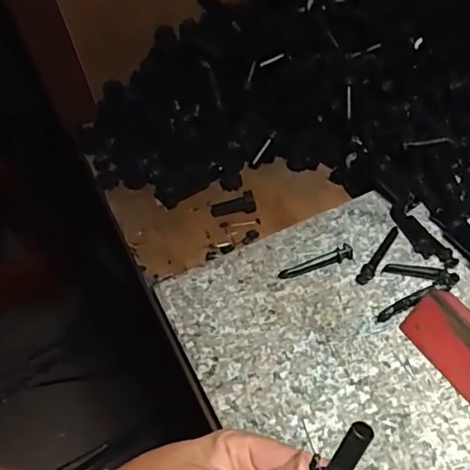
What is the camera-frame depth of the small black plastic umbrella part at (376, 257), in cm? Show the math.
Opposite edges: (397, 227), (359, 285)
Physical span parallel to the image plane ≈ 5.2 cm
Span in pixels = √((397 − 359)² + (285 − 227)²) = 69 px
Focal length ≈ 560 px
Depth = focal length × physical span / span in pixels = 560 × 5.2 / 69 = 42.2 cm
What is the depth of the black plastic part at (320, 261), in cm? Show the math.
Opposite edges: (277, 274), (353, 250)
Physical span parallel to the image plane ≈ 6.0 cm
Span in pixels = √((353 − 277)² + (274 − 250)²) = 80 px
Depth = focal length × physical span / span in pixels = 560 × 6.0 / 80 = 42.0 cm
